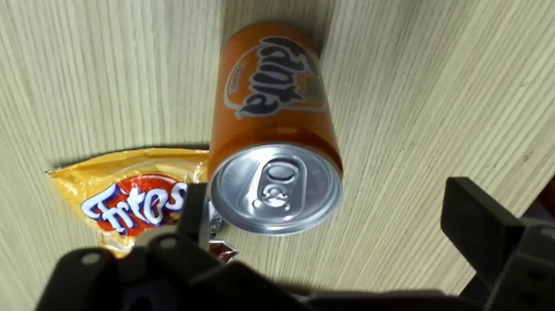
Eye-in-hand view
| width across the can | 0.05 m |
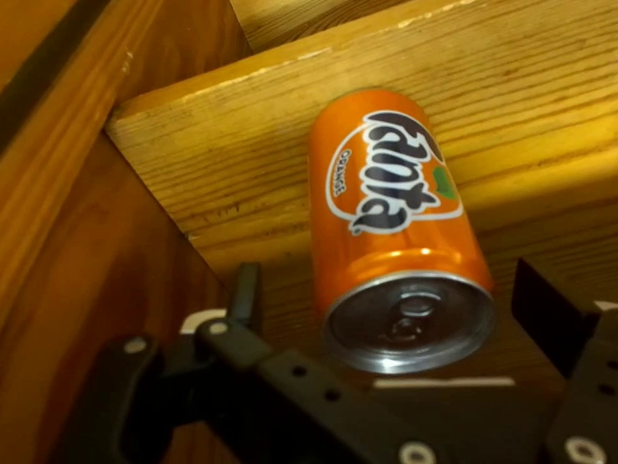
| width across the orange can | 0.05 m |
